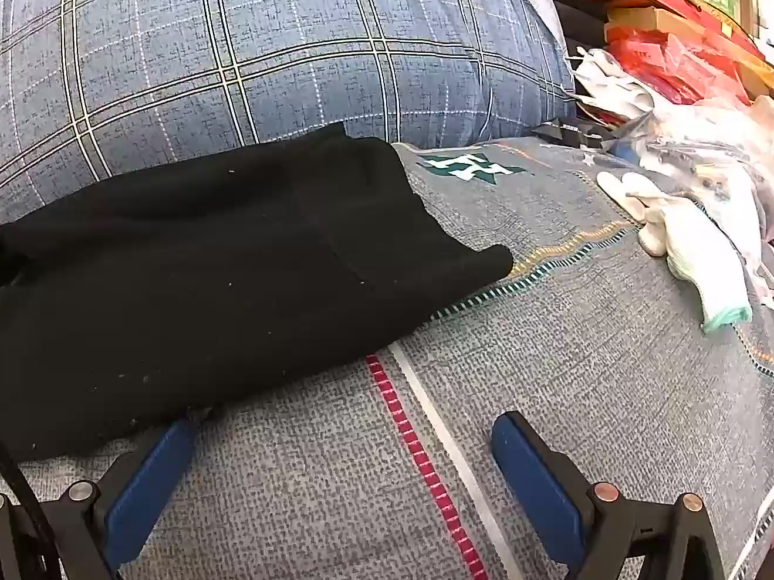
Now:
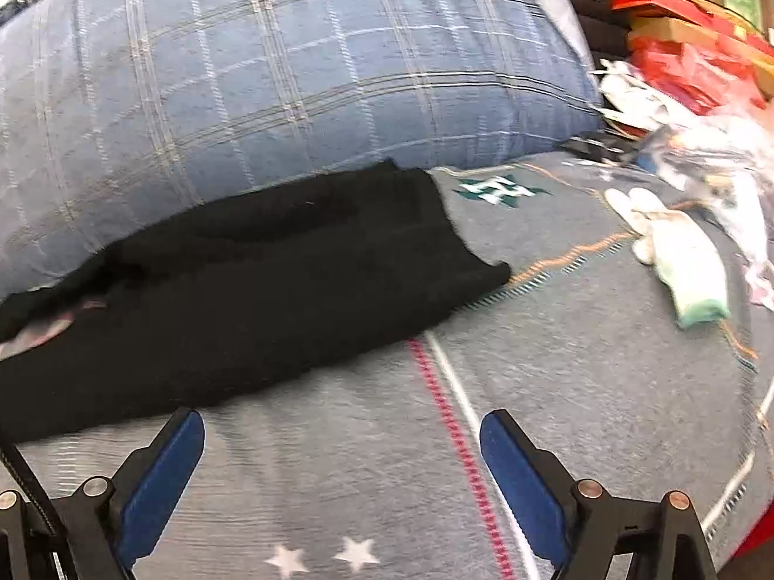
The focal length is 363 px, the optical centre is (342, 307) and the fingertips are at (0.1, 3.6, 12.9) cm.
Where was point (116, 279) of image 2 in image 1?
[17, 272]
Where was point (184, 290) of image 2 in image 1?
[77, 286]
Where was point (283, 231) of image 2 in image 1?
[197, 205]
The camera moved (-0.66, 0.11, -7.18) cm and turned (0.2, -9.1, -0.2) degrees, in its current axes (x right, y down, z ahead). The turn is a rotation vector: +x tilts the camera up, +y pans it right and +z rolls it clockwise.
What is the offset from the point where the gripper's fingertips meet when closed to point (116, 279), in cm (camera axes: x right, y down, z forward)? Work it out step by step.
In image 1: (17, 272)
Lens distortion: too large to triangulate
Estimated depth ≈ 27.6 cm
Right of the camera ≈ -20.1 cm
Down from the camera ≈ -2.5 cm
Offset = (right, down, depth) - fingertips = (-20.1, -2.5, 27.6) - (0.1, 3.6, 12.9) = (-20.2, -6.1, 14.7) cm
Would closing now pinch that exact spot? no
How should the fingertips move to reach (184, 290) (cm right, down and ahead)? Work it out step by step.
In image 1: (77, 286)
Lens distortion: too large to triangulate
Estimated depth ≈ 25.1 cm
Right of the camera ≈ -11.8 cm
Down from the camera ≈ -1.3 cm
Offset = (right, down, depth) - fingertips = (-11.8, -1.3, 25.1) - (0.1, 3.6, 12.9) = (-11.9, -4.9, 12.2) cm
Would closing now pinch that exact spot? no
